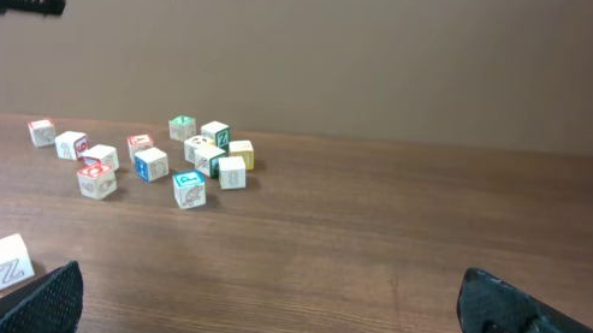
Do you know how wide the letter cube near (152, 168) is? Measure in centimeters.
4.2 centimeters

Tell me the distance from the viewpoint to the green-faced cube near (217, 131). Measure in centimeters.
54.9 centimeters

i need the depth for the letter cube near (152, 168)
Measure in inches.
19.0 inches

